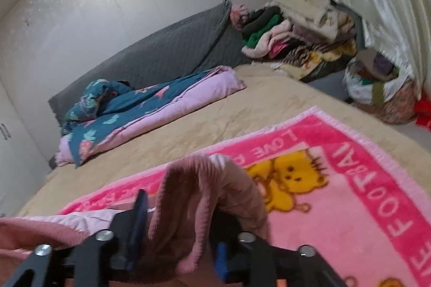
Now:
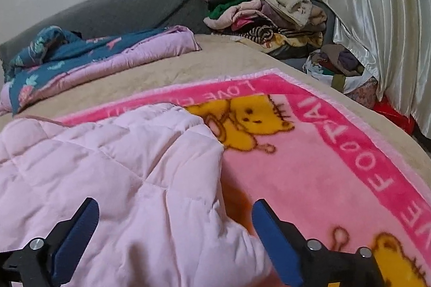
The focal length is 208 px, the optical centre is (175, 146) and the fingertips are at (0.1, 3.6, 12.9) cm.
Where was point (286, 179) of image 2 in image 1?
[315, 235]
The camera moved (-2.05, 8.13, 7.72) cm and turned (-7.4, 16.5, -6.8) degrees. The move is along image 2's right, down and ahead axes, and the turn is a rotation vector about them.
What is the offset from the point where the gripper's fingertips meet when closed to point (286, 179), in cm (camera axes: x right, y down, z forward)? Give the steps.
Match in image 1: (315, 235)
Lens distortion: too large to triangulate
Depth: about 23.5 cm
Right of the camera: about 14.2 cm
Down from the camera: about 4.2 cm
Offset = (right, down, depth) - fingertips = (14.2, 4.2, 23.5) - (0.1, 3.6, 12.9) = (14.1, 0.6, 10.6) cm
Between the fingers? no
